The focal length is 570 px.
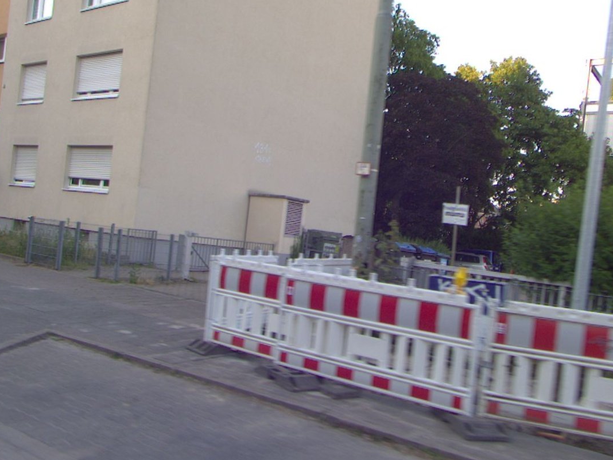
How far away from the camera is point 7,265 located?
13928mm

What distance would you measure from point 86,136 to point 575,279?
49.2 ft

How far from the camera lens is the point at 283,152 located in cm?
2103

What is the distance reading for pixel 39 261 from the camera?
1415 cm

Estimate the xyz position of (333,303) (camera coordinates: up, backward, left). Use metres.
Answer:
(-0.69, -5.49, -0.27)

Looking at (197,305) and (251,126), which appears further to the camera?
(251,126)

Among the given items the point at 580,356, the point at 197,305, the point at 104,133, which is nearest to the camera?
the point at 580,356

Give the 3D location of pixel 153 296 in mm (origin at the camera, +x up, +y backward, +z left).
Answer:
(-1231, -10956, 2911)

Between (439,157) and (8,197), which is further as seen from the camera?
(439,157)

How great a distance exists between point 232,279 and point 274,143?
14557 millimetres

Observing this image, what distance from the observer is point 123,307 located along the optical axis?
9.36 metres

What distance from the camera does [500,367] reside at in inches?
300

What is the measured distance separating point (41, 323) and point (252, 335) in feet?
8.92

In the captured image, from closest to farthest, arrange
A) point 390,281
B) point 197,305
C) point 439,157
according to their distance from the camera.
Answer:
point 390,281
point 197,305
point 439,157

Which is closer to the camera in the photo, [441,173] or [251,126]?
[251,126]

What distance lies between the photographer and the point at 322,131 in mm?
22784

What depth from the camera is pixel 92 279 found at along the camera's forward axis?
41.5 feet

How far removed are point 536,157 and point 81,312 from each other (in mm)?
33396

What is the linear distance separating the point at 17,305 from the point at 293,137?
1399cm

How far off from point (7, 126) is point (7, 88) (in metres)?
1.38

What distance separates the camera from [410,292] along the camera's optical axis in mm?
8984

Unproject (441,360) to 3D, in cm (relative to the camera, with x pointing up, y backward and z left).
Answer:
(-169, -748, -182)

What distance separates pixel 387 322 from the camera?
5.14m
